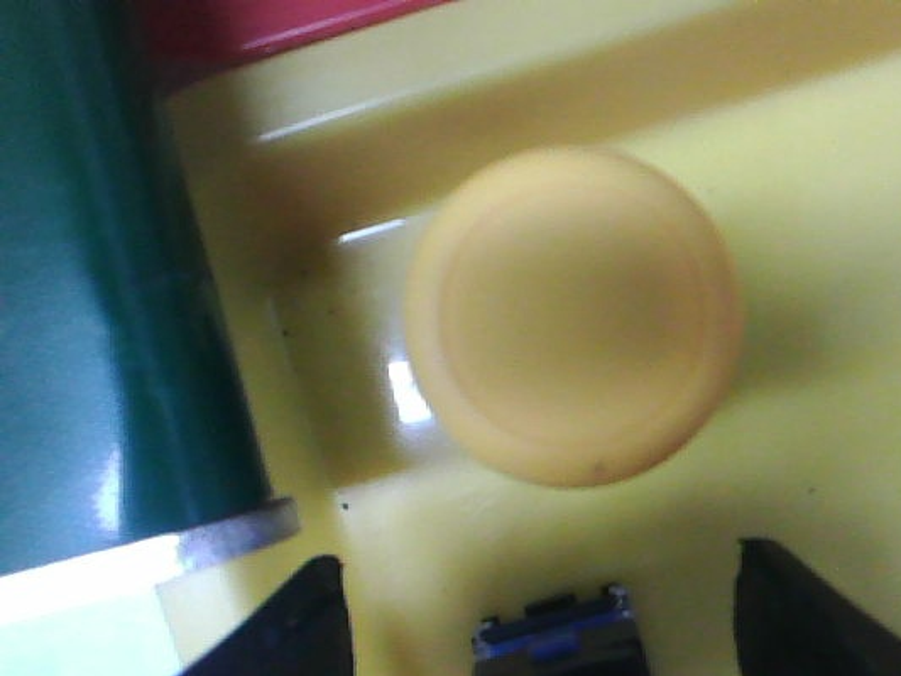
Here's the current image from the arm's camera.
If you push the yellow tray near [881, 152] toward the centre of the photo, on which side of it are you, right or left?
right
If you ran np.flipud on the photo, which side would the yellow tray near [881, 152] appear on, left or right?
right
